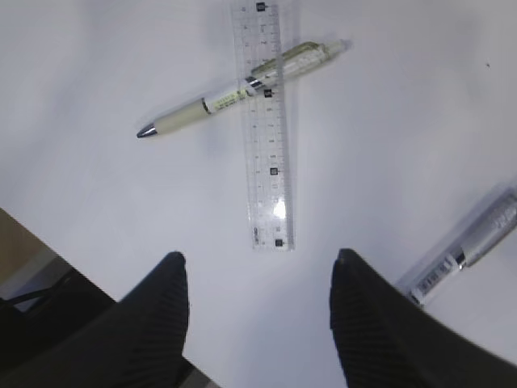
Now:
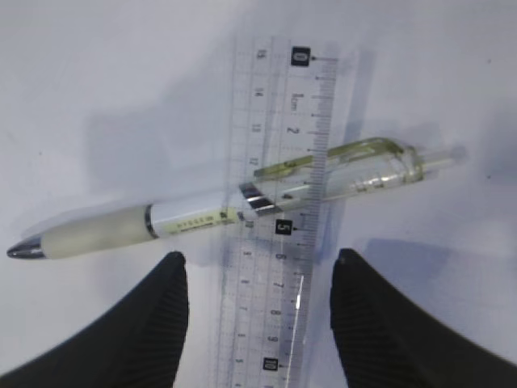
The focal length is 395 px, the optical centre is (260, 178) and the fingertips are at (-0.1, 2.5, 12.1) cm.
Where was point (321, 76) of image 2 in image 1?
[272, 14]
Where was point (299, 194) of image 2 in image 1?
[272, 75]
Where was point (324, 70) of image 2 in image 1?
[272, 11]
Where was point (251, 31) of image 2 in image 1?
out of view
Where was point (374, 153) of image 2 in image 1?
[305, 49]
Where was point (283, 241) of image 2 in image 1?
[269, 101]
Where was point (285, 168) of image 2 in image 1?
[264, 64]
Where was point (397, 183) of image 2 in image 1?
[318, 62]
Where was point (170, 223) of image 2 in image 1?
[215, 102]
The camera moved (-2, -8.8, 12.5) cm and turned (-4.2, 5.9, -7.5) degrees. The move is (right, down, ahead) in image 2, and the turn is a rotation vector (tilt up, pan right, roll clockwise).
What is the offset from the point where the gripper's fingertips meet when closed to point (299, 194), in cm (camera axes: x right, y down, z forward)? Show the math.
Match in image 1: (272, 75)
Lens distortion: small
With the camera's turn undone = (272, 75) rotated by (4.2, -5.9, 7.5) degrees = (247, 43)
Parallax in y = 43 - 194 = -151 px
Pixels from centre = 43 - 178 = -135 px
Depth = (focal length × move down - pixels from centre × move ahead) / parallax = (395 × (-8.8) - (-135) × 12.5) / (-151) = (-3476 - (-1687.5)) / (-151) = -1788.5 / (-151) = 11.8 cm
Right of the camera = (x - centre x) × depth / focal length = (299 - 260) × 11.8 / 395 = 1.2 cm
Down from the camera = (y - centre y) × depth / focal length = (194 - 178) × 11.8 / 395 = 0.5 cm
Offset = (right, down, depth) - fingertips = (1.2, 0.5, 11.8) - (-0.1, 2.5, 12.1) = (1.3, -2.0, -0.3) cm
If I closed now, would that point be between the fingertips? no
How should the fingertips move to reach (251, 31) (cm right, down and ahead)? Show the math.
Match in image 1: out of view, so can't triangulate
Depth by eye ≈ 12.3 cm
Right of the camera = (x - centre x) × depth / focal length = (251 - 260) × 12.3 / 395 = -0.3 cm
Down from the camera = (y - centre y) × depth / focal length = (31 - 178) × 12.3 / 395 = -4.6 cm
Offset = (right, down, depth) - fingertips = (-0.3, -4.6, 12.3) - (-0.1, 2.5, 12.1) = (-0.2, -7.1, 0.2) cm
If I closed now, would that point be between the fingertips? no
